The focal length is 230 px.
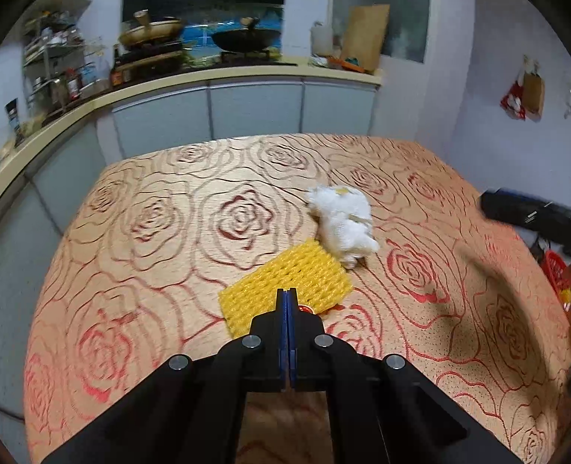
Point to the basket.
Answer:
(555, 269)

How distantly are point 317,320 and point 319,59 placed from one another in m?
1.46

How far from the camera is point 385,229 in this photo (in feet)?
0.71

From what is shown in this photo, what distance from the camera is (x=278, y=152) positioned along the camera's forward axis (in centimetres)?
32.5

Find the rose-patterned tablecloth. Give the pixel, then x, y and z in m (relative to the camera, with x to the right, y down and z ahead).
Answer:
(171, 231), at (-0.107, -0.001, 0.198)

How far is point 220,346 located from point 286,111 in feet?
2.90

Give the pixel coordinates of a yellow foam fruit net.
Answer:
(287,280)

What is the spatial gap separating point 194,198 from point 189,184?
0.105ft

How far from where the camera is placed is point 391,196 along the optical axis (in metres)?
0.26

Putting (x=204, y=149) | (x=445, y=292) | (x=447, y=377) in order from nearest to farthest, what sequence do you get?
1. (x=447, y=377)
2. (x=445, y=292)
3. (x=204, y=149)

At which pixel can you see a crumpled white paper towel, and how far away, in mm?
(343, 224), 165 mm

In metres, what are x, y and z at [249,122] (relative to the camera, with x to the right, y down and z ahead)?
(-0.134, -0.419, 0.802)

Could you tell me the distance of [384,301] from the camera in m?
0.16

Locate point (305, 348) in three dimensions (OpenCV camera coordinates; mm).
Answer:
(7, 42, 75)

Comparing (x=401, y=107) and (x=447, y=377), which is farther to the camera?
(x=401, y=107)

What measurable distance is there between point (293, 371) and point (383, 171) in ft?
1.01

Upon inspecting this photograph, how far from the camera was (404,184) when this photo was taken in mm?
285

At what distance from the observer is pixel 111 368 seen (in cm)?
10.1

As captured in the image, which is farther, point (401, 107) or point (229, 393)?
point (401, 107)

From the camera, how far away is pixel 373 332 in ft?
0.46

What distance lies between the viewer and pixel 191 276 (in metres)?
0.17
